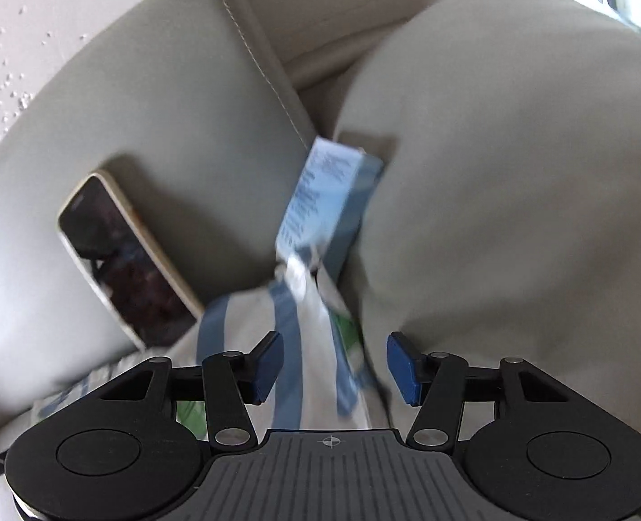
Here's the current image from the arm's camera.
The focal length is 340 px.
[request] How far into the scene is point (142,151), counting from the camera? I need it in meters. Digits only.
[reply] 0.217
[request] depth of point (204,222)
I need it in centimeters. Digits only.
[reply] 24.3
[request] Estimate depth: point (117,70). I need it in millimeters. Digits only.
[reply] 194
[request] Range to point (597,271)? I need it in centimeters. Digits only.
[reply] 10.4
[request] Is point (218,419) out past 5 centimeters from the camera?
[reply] yes
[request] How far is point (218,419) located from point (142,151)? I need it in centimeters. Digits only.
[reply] 22.2
